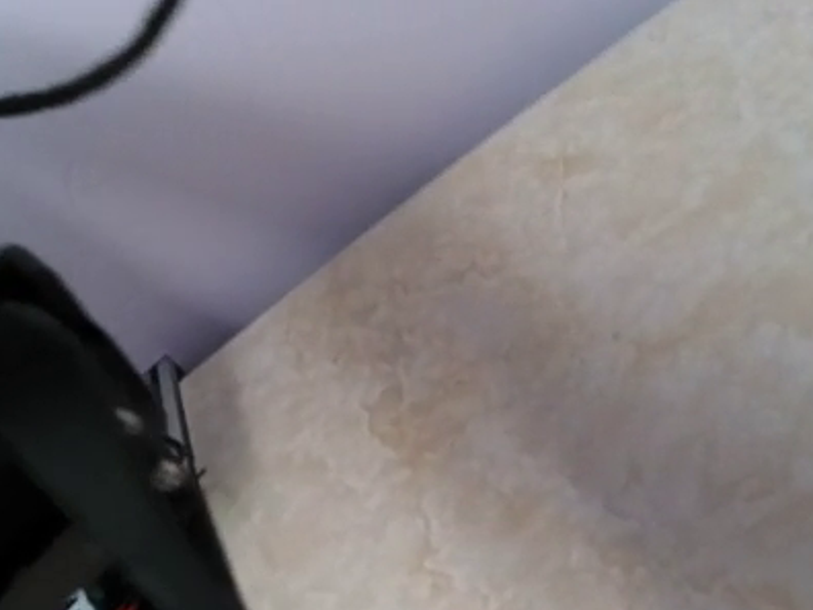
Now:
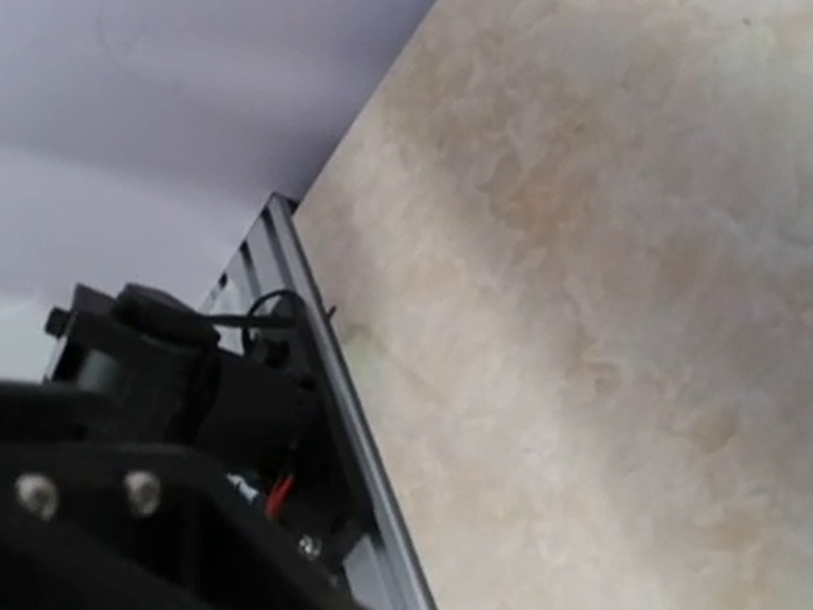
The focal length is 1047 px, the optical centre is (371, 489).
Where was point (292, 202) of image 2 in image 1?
[181, 370]
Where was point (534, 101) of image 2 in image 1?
[426, 349]
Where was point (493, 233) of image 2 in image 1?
[367, 446]
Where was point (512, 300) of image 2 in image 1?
[371, 505]
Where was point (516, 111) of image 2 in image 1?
[408, 353]
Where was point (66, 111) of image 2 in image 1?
[13, 228]
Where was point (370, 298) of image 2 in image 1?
[240, 471]
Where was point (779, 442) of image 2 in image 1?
out of view
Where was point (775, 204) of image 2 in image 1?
[606, 481]
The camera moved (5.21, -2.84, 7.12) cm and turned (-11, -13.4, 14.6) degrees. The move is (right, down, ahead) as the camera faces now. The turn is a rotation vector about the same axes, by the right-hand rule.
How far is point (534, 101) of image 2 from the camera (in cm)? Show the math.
Match in image 1: (426, 349)
Lens distortion: too large to triangulate
Depth by eye ≈ 48.0 cm
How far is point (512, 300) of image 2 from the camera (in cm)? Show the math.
Match in image 1: (371, 505)
Lens distortion: small
With the camera's turn undone = (371, 505) rotated by (11, 13.4, -14.6) degrees = (598, 268)
Parallax in x = 598 − 512 = 86 px
Pixels from centre = 598 − 371 = 227 px
Depth = (focal length × move right − pixels from centre × move ahead) / parallax = (1047 × 5.21 − 227 × 7.12) / 86 = (5454.87 − 1616.24) / 86 = 3838.63 / 86 = 44.6 cm
